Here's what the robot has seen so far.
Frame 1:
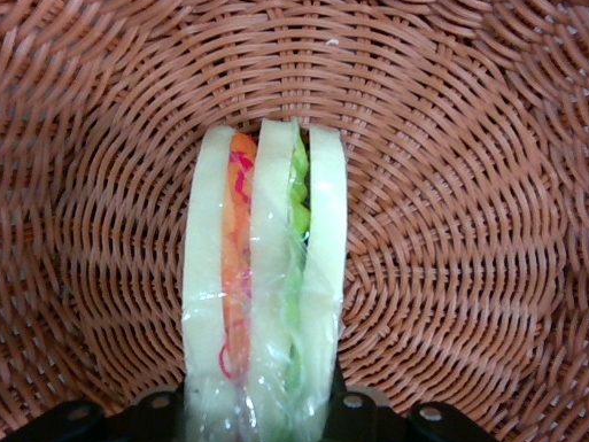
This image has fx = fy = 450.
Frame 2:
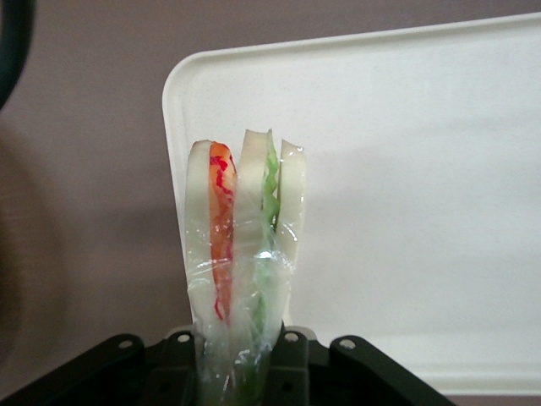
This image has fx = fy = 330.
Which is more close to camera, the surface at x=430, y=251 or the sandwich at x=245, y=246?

the sandwich at x=245, y=246

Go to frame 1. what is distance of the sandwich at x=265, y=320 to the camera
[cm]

12.6 centimeters

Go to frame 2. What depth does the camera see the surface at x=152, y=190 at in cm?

25.8 centimeters

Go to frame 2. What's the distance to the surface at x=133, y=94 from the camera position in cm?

24.5 centimeters

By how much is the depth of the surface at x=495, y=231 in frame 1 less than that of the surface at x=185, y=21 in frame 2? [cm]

5.4 centimeters

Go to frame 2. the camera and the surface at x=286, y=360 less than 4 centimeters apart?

no

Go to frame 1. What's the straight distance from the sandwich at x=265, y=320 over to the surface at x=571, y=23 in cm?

13.1 centimeters

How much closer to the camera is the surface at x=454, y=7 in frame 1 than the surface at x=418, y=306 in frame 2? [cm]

9.9 centimeters

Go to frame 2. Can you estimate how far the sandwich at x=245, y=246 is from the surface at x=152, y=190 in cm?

16.4 centimeters

